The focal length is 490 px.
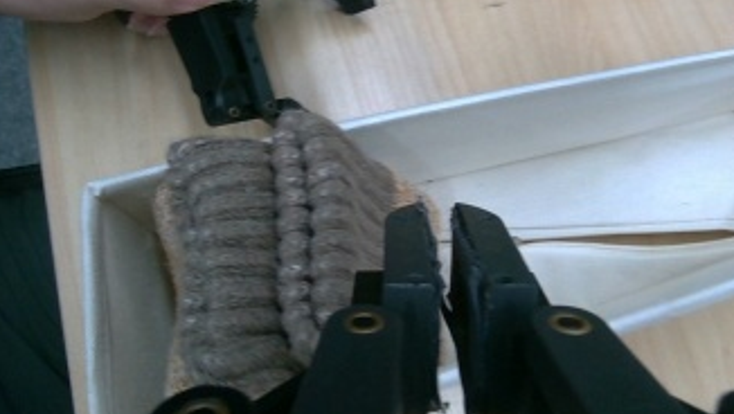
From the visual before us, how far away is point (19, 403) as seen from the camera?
30.4 cm

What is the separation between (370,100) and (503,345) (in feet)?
0.84

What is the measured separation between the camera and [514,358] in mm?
76

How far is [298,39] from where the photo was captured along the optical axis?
1.052 ft

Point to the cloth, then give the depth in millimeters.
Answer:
[260, 248], 152 millimeters

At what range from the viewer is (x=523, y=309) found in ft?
0.24

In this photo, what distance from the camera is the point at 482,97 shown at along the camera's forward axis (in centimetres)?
20.0

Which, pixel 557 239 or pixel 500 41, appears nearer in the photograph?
pixel 557 239

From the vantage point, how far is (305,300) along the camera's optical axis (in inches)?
5.64

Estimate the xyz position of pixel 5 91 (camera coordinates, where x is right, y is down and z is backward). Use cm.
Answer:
(-61.9, -19.9, -88.0)

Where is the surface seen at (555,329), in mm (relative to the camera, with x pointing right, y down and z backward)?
(27, 17, -67)

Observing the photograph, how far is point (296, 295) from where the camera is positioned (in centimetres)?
14.3

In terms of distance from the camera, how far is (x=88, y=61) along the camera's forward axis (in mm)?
299

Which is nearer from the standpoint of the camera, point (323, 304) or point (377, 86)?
point (323, 304)

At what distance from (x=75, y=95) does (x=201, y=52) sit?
0.11m

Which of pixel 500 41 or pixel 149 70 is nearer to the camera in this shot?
pixel 149 70

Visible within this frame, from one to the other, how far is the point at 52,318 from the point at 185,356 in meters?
0.24

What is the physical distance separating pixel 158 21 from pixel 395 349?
0.26 metres
